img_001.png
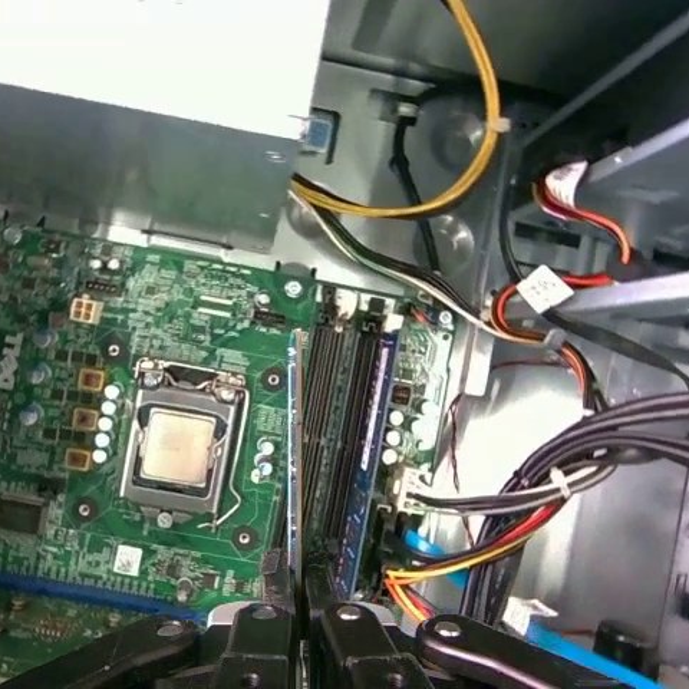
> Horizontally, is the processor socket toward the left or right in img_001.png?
Left
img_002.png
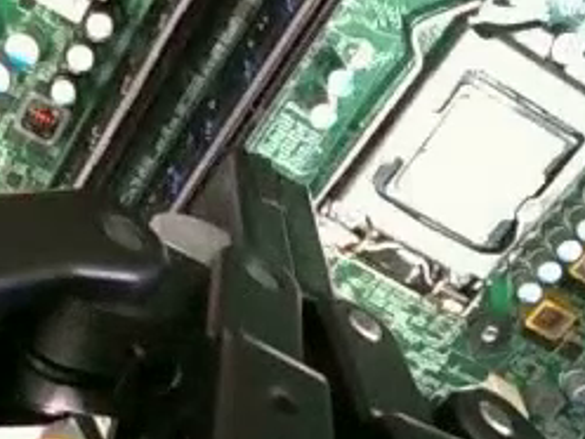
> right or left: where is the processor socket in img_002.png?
Right
